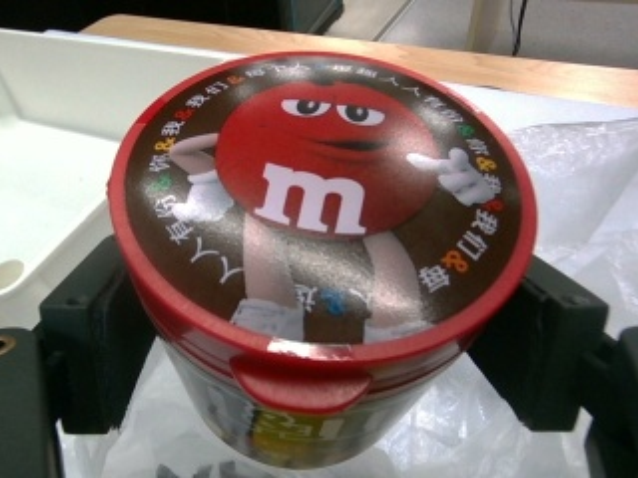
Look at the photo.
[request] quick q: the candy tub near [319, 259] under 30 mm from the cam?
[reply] no
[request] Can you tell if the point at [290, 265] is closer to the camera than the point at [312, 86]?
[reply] yes
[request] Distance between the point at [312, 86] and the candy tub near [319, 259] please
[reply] 39 mm
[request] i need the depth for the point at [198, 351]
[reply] 60 mm
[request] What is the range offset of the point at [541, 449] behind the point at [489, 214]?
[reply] 105 mm
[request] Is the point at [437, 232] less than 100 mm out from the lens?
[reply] yes
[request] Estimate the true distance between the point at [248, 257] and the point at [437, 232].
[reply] 29 mm
